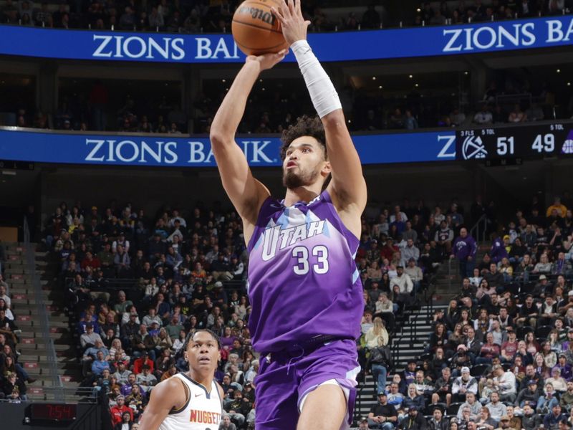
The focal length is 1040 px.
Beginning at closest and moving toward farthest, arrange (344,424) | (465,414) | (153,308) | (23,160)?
1. (344,424)
2. (465,414)
3. (153,308)
4. (23,160)

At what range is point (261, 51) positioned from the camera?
20.9 ft

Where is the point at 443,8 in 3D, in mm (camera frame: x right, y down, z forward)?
(4959, -6548, 32906)

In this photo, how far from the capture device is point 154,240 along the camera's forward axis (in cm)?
2931

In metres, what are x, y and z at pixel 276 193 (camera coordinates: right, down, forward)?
(-0.36, -0.73, 35.81)

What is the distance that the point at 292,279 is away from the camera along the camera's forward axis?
5770 millimetres

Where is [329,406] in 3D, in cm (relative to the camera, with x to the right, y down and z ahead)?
(23, 100, 540)

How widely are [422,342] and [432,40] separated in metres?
11.0

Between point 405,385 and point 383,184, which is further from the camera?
point 383,184

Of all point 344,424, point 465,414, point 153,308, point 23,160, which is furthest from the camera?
point 23,160

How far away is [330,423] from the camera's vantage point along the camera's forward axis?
5.35 m

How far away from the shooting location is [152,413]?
8.34 meters

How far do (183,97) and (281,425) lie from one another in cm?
3046

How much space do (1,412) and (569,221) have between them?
14753 mm

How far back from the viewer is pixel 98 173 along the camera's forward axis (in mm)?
35375

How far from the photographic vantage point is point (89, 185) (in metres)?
35.4

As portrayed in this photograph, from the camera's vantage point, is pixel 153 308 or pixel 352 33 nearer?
pixel 153 308

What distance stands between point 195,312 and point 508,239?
27.5ft

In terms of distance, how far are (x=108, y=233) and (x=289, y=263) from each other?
2463 centimetres

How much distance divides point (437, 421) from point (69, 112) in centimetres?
1866

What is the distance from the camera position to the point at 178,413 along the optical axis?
28.3 feet

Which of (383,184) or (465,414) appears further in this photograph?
(383,184)

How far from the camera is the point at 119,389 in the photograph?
2192 centimetres
